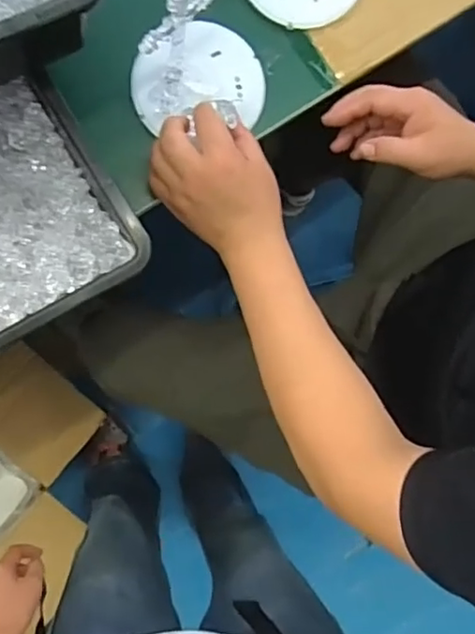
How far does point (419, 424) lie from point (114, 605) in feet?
1.163

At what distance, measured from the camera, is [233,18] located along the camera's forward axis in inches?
24.54

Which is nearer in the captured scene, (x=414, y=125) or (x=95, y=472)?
(x=414, y=125)

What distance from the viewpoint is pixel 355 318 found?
753 millimetres

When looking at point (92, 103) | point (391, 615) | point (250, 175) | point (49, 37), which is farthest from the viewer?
point (391, 615)

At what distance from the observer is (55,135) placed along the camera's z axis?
0.525 meters

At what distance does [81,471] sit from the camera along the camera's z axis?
1.257m

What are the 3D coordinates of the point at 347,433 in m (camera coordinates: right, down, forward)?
(0.090, 0.097, 0.504)

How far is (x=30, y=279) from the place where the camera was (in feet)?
1.733

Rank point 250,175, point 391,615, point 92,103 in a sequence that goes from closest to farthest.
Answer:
point 250,175
point 92,103
point 391,615

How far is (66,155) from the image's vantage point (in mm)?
537

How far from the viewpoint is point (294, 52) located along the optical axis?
2.051 feet

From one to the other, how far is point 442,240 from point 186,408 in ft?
1.254

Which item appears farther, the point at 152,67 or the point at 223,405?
the point at 223,405

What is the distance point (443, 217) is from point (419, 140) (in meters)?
0.192

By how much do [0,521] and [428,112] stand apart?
3.087ft

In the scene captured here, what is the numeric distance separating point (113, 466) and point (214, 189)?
2.608 feet

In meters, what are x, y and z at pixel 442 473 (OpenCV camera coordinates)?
(0.152, 0.116, 0.461)

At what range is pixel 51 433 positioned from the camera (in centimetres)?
103.4

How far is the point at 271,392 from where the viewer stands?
21.54 inches

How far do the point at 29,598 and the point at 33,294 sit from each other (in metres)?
0.278

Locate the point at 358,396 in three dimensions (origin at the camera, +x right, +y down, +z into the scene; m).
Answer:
(0.103, 0.068, 0.524)

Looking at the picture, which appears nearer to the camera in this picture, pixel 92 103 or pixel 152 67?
pixel 152 67
